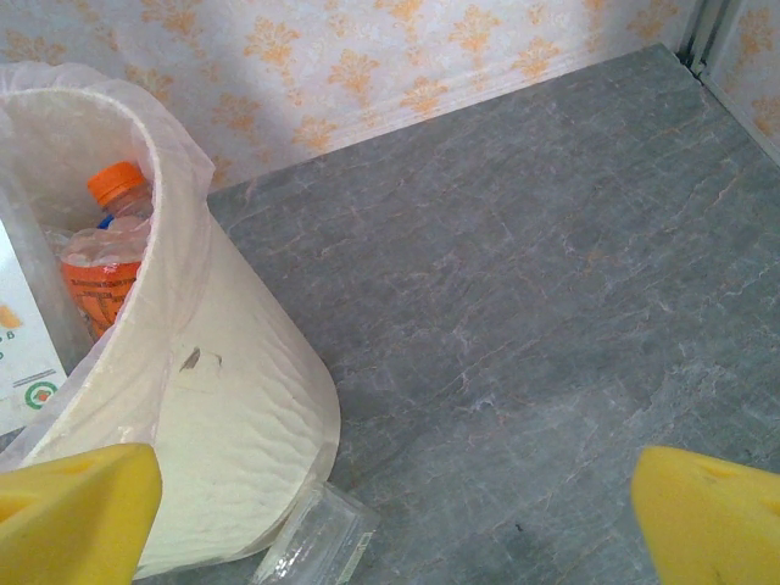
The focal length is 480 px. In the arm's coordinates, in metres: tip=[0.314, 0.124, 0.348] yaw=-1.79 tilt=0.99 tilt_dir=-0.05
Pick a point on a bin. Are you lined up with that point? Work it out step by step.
Bin: pixel (207, 414)
Spot straight below the gripper: (500, 536)
Error right in the picture ≈ -0.120 m
Error up in the picture ≈ 0.046 m
Picture right, in the arm's axes = (cos(yaw), sin(yaw)) = (cos(-1.79), sin(-1.79)) = (-0.217, -0.976)
Picture up, in the arm's axes = (-sin(yaw), cos(yaw)) = (0.976, -0.217)
Move = error right × picture right + error up × picture up = -0.120 × (-0.217, -0.976) + 0.046 × (0.976, -0.217) = (0.071, 0.107) m
New position = tip + move = (0.314, 0.124) + (0.071, 0.107) = (0.385, 0.231) m
Length of the move = √(0.071² + 0.107²) = 0.128 m
Lined up (within 0.02 m)? 0.128 ≥ 0.02, so no
